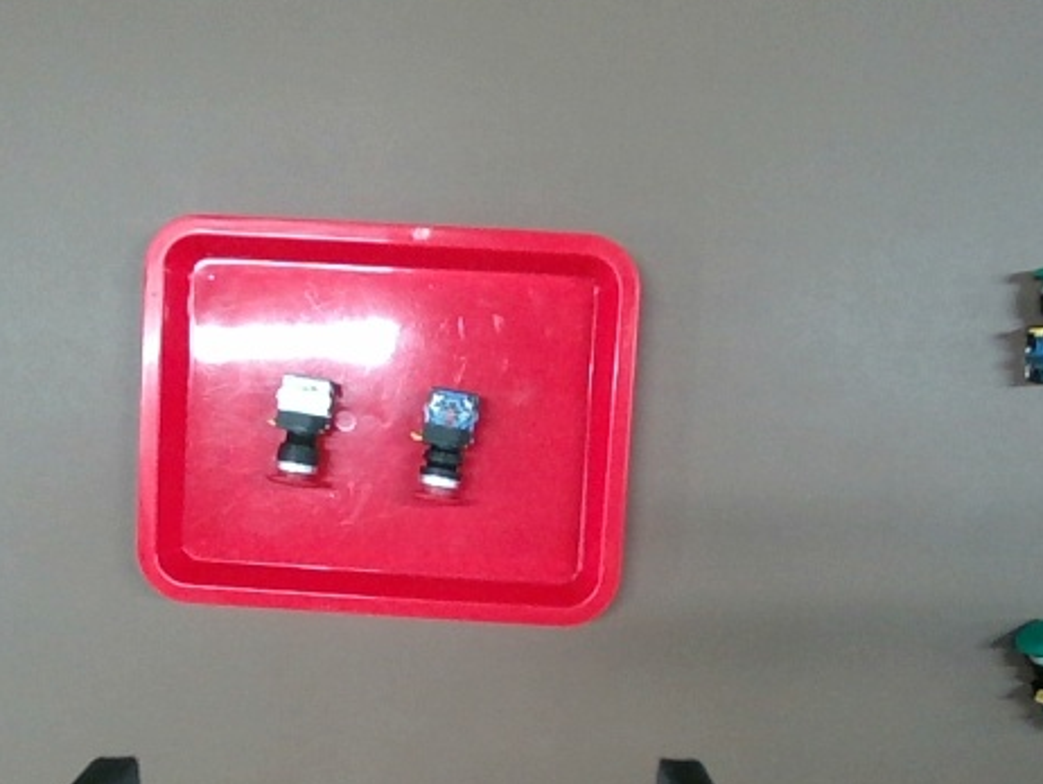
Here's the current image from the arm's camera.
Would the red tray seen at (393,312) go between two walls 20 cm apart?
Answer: No
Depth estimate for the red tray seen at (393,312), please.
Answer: 61.6 cm
